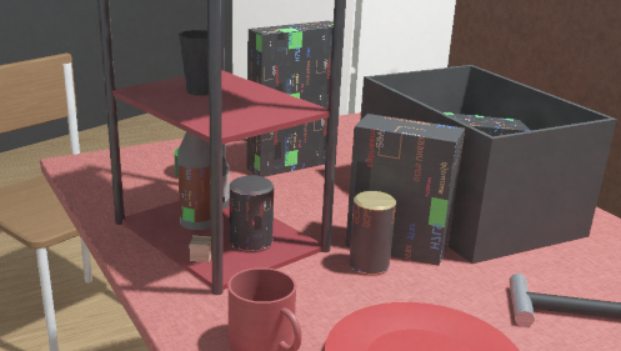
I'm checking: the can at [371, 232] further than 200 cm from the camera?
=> No
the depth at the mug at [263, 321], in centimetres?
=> Approx. 95.0 cm
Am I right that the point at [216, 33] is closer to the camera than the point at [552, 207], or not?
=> Yes
